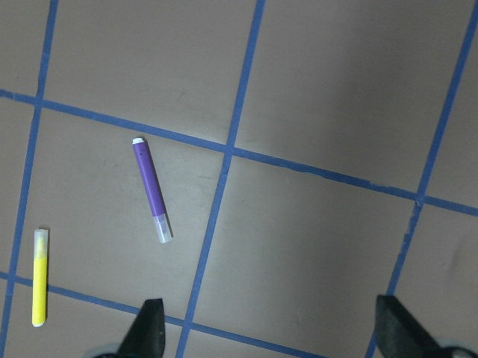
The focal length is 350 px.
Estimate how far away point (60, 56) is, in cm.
42.1
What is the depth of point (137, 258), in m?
0.452
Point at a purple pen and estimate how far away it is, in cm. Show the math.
Location: (140, 145)
Edges: (138, 138), (167, 242)
Size in pixels = √((167 − 138)² + (242 − 138)²) = 108 px
Actual size ≈ 13.5 cm
Depth = focal length × actual size ÷ size in pixels = 350 × 13.5 ÷ 108 = 43.8 cm
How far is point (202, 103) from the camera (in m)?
0.421
